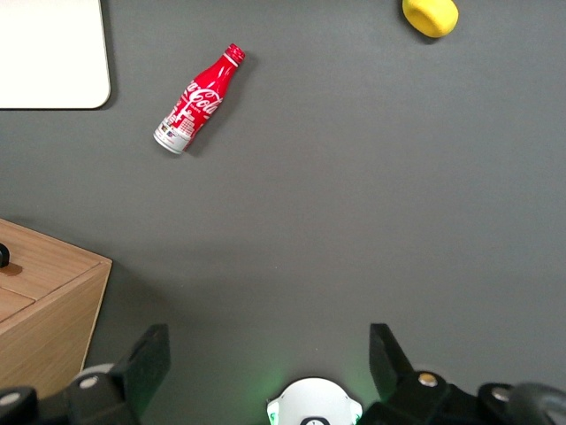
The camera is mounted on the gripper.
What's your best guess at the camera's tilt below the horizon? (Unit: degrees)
77°

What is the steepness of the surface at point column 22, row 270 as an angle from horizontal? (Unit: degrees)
88°

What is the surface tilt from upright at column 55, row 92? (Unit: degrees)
89°

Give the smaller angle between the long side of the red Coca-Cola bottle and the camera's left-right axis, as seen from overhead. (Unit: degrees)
48°

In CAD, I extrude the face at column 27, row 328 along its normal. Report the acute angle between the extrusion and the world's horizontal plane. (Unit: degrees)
1°

